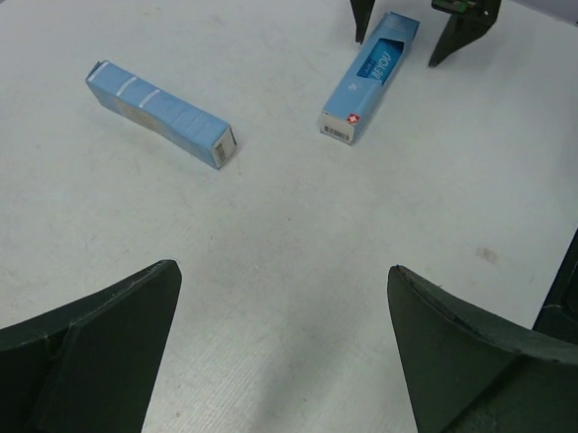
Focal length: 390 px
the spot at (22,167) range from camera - 39.2 cm
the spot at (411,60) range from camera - 44.1 cm
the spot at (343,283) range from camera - 33.1 cm
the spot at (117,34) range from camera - 47.3 cm
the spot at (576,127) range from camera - 39.6 cm
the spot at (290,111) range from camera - 41.4 cm
